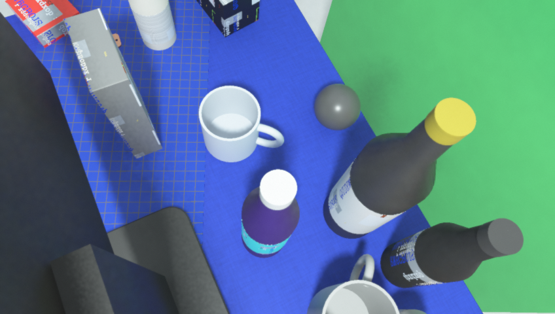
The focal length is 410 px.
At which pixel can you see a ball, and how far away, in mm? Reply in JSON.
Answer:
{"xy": [337, 106], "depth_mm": 555}

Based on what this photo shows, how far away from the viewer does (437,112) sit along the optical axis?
0.950ft

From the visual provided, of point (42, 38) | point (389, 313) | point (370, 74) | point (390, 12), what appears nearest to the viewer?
point (389, 313)

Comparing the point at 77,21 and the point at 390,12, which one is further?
the point at 390,12

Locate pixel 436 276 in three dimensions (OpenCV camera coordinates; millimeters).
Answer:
(162, 122, 418)

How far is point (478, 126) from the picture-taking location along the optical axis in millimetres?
727

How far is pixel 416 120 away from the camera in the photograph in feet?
2.932

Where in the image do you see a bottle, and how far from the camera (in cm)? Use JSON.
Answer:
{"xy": [394, 171], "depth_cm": 35.7}

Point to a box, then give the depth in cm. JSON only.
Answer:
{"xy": [111, 81], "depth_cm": 40.0}

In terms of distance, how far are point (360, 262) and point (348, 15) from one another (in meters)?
0.674

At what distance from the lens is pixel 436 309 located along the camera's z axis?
53.5 centimetres

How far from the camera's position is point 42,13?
60.7cm

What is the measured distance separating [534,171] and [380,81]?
0.408 m

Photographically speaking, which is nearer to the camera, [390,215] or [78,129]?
[390,215]

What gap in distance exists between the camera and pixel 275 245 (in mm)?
440

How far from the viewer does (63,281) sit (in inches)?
9.79

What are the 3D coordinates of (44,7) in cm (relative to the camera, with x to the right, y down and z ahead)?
(-34.7, -22.3, 61.0)

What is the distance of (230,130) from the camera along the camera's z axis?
0.592 metres

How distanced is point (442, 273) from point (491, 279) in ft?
1.872

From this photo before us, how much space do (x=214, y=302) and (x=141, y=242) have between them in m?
0.120
